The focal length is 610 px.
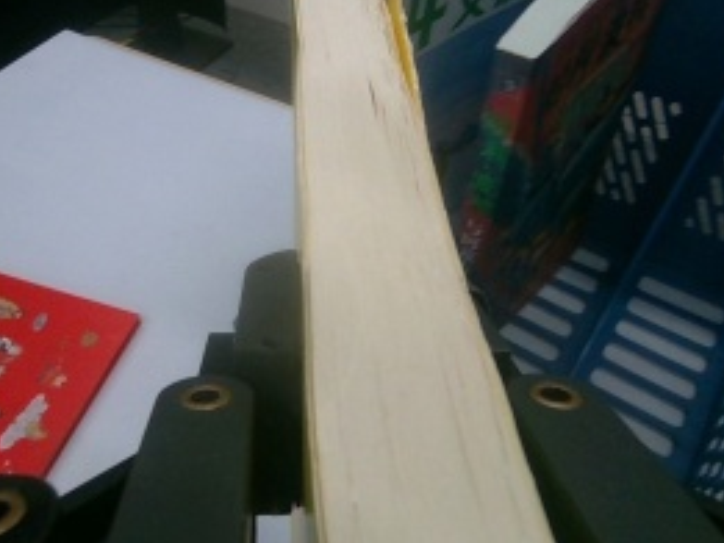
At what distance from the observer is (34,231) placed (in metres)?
0.494

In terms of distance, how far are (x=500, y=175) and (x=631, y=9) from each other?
11.5 centimetres

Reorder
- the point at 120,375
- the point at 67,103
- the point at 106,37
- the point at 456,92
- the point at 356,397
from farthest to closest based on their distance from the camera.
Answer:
the point at 106,37 > the point at 67,103 > the point at 120,375 > the point at 456,92 > the point at 356,397

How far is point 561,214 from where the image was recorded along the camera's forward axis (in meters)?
0.408

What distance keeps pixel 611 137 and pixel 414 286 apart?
38.3 centimetres

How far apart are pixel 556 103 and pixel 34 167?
48.1 centimetres

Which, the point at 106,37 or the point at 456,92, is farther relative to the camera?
the point at 106,37

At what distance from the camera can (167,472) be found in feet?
0.194

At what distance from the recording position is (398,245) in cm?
8.6

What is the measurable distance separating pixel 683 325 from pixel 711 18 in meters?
0.208

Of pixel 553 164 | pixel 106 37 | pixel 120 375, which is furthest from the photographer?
pixel 106 37

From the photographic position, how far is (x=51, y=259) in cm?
47.6

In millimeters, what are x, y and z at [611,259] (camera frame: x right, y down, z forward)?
(189, -10, 488)

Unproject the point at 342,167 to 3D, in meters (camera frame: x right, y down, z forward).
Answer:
(-0.003, -0.017, 0.097)

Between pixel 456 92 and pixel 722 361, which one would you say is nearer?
pixel 456 92

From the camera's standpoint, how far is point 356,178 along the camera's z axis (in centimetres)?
9.5

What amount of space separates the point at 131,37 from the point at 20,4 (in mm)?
439

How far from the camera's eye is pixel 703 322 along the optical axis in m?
0.456

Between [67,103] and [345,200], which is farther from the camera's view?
[67,103]

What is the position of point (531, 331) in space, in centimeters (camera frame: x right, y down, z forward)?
(11.8, 4.2, 44.6)

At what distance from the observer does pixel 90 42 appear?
0.680 m

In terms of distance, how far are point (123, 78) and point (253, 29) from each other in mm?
1378

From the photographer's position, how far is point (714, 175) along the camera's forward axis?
0.409 meters
